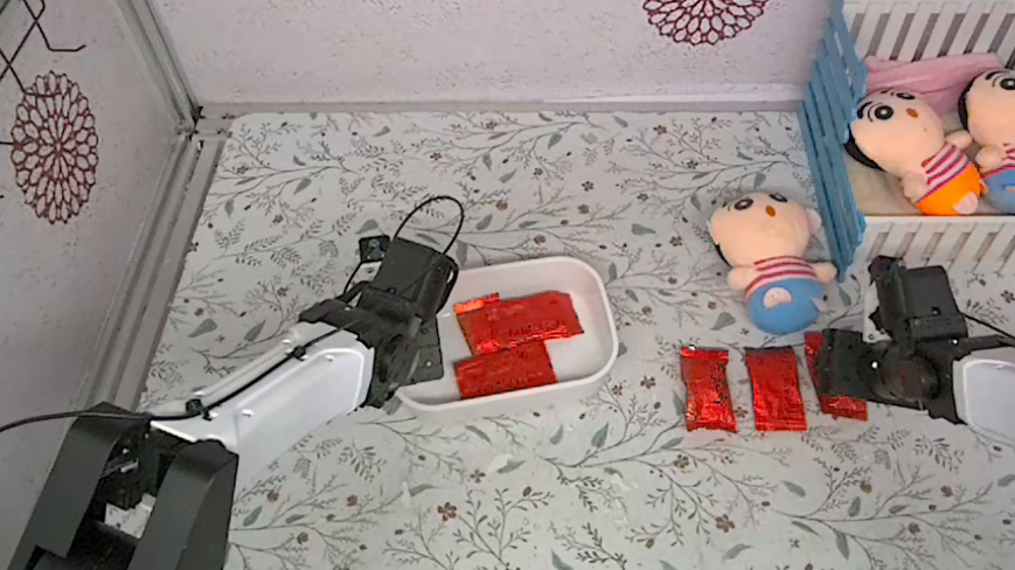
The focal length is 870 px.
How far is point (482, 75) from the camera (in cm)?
124.5
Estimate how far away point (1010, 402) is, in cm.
62.1
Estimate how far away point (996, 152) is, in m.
1.01
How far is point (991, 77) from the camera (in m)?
1.03
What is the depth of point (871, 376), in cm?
83.7
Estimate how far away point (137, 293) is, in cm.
108.6
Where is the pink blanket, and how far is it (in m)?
(940, 82), 1.117 m
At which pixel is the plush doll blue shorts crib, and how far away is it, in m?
(1014, 117), 1.020 m
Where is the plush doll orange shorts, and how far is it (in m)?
(903, 136), 1.030 m
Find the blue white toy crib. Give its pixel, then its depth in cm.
(949, 134), 105.4 cm
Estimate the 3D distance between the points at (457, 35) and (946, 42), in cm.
64.4
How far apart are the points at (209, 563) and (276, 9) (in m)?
0.83
